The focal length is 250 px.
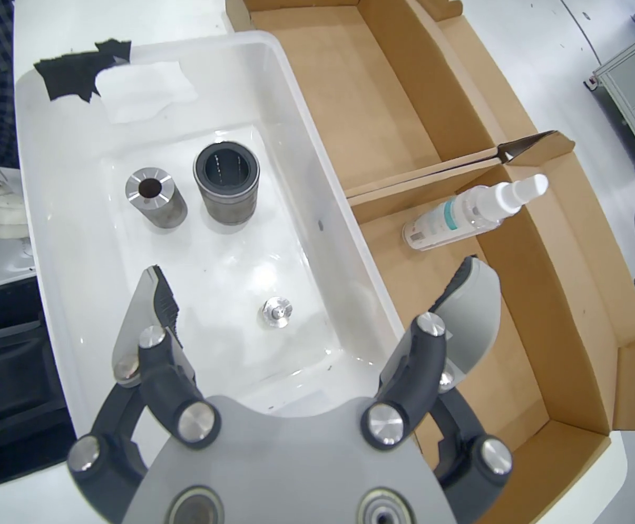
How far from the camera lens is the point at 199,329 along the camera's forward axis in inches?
9.03

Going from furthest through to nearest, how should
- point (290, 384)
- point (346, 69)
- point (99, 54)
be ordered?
1. point (346, 69)
2. point (290, 384)
3. point (99, 54)

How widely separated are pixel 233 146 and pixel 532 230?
1.035 feet

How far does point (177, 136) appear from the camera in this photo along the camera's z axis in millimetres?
250

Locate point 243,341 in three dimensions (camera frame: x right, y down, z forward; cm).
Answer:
(-7.2, 7.6, 23.8)

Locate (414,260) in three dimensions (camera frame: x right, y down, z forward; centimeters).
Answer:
(11.1, -0.1, 29.8)

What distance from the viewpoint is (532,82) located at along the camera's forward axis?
1.680 meters

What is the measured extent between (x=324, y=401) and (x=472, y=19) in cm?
257.1

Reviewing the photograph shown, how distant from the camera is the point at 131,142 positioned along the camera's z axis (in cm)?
23.2

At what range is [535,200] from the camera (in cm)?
29.9

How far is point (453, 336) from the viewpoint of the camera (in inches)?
3.51

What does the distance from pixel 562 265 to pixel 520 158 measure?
130 mm

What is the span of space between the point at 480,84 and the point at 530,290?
376 millimetres

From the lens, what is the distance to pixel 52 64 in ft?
0.457

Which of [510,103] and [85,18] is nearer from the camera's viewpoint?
[85,18]

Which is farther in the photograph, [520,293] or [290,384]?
[520,293]

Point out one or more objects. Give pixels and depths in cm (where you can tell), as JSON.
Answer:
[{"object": "clear plastic bin", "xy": [311, 156]}, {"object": "black ring bearing", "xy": [226, 185]}, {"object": "small steel stud", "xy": [277, 310]}, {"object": "white spray bottle", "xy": [469, 220], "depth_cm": 21.4}, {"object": "slotted steel cylinder", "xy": [155, 197], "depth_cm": 19.1}, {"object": "white label", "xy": [145, 89], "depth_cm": 18.7}]

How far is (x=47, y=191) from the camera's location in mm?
155
